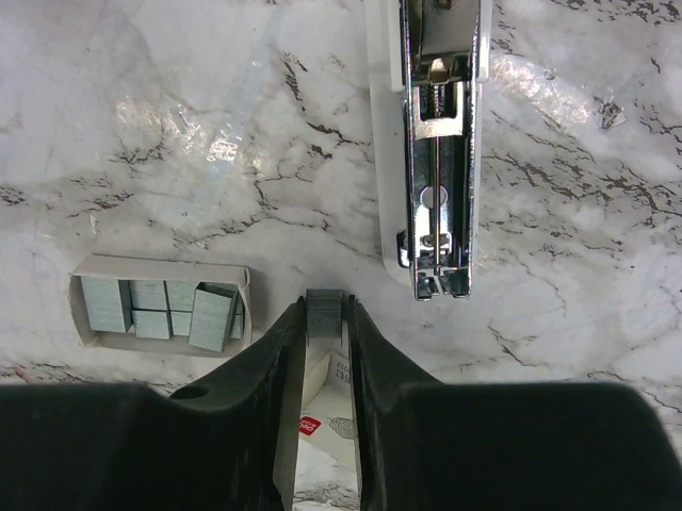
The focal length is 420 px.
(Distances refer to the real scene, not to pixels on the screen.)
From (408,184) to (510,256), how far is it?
5.9 cm

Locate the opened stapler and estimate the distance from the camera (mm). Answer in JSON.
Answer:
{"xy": [432, 138], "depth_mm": 99}

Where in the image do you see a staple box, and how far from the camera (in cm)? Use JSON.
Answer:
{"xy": [160, 303], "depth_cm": 14.3}

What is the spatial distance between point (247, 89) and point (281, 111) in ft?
0.036

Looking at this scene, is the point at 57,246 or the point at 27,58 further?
the point at 57,246

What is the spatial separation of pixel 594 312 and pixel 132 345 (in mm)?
166

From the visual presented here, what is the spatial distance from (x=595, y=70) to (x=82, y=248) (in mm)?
168

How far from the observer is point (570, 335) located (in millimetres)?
156

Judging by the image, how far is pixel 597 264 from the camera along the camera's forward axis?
142 mm

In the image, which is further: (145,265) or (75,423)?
(145,265)

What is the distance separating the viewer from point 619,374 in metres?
0.164

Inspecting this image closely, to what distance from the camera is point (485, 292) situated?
0.484 ft

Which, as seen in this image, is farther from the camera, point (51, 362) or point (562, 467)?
point (51, 362)

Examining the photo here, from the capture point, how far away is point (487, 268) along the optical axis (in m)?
0.143

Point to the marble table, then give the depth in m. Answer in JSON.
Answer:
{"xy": [160, 128], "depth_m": 0.123}

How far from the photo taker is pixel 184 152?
126 mm

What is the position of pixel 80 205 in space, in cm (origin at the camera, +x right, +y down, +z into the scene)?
(-8.5, -1.7, 13.4)

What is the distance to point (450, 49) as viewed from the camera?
0.270 ft

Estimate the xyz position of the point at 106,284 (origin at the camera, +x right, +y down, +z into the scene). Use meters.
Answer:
(-0.077, 0.009, 0.134)

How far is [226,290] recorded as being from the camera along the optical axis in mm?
139
